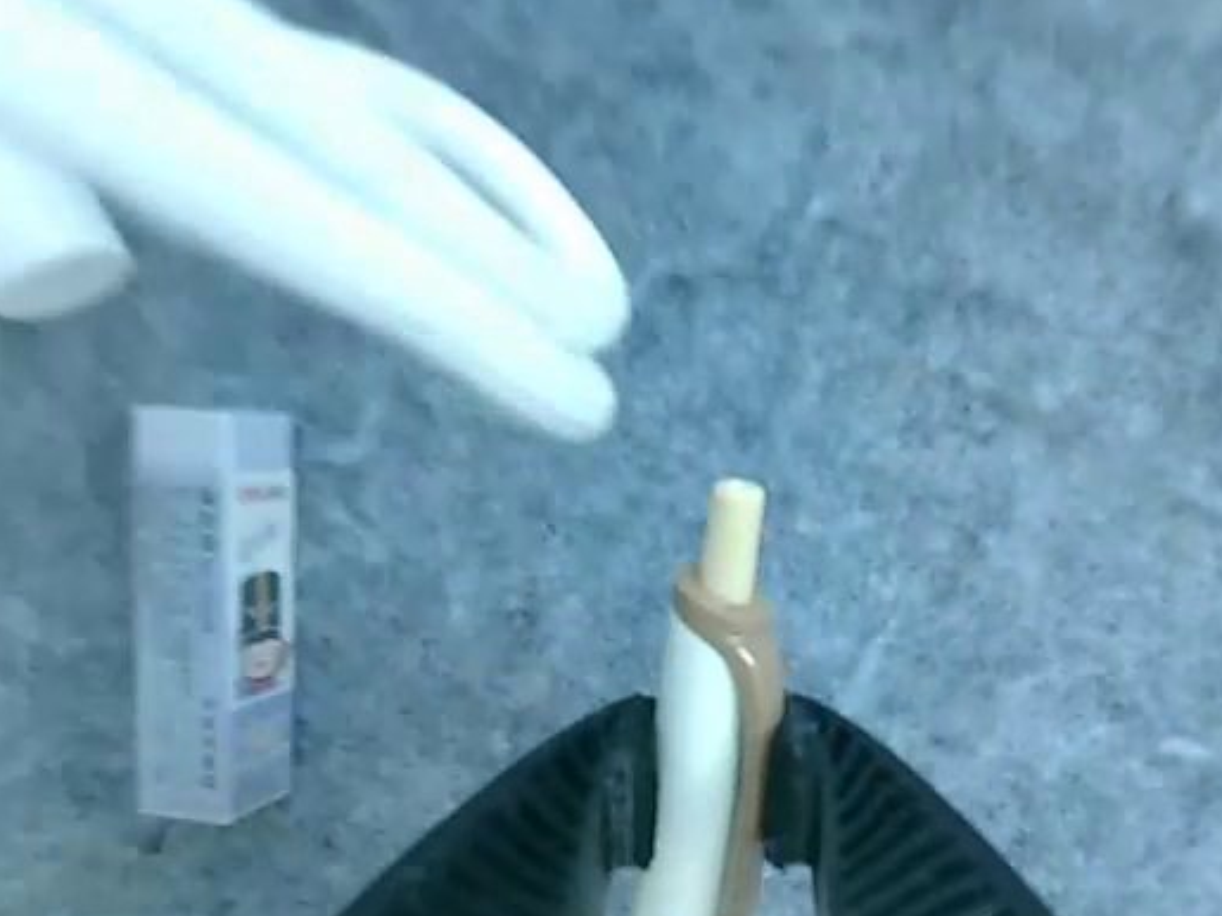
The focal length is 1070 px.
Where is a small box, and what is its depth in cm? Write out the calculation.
Pixel: (214, 608)
Opposite edges: (212, 409), (212, 824)
Apparent span = 824 - 409 = 415 px
Real span ≈ 6.0 cm
Distance = focal length * real span / apparent span = 1070 * 6.0 / 415 = 15.5 cm
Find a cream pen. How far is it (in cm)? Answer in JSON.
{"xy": [686, 855], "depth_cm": 12.4}
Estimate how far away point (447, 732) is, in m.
0.168
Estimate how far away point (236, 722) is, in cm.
15.6
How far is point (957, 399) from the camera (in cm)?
15.7
